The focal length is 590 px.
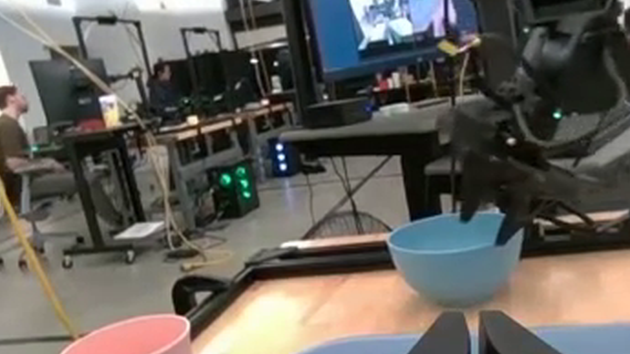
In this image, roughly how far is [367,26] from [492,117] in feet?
2.901

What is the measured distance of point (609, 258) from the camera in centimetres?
68.9

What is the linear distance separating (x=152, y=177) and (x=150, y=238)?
1.867 feet

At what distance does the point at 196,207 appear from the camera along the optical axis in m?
5.038

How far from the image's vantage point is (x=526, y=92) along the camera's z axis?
0.514 meters

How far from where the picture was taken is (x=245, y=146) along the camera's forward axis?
5475 mm

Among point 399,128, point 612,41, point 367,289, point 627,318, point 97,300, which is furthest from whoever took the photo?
point 97,300

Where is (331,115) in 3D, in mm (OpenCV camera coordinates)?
(43, -138, 1380)

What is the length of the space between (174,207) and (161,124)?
67.2 centimetres

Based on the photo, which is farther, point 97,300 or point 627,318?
point 97,300

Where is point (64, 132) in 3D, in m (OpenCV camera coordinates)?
(-1.638, -0.285, 4.287)

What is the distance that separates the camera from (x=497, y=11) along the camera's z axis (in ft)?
2.323

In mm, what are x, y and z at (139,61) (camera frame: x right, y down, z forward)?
(-1503, -1005, 5610)

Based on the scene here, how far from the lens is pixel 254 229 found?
4.738m

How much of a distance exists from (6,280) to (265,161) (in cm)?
220.2

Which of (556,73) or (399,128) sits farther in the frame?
(399,128)

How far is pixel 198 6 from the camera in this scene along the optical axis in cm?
601.1

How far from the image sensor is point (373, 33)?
138.5 cm

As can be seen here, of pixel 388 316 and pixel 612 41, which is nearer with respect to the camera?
pixel 612 41

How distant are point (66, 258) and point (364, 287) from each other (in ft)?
14.430

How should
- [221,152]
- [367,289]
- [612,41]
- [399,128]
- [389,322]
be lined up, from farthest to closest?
[221,152] → [399,128] → [367,289] → [389,322] → [612,41]

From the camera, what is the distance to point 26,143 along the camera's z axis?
4768 mm

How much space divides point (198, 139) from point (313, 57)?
393.4 centimetres
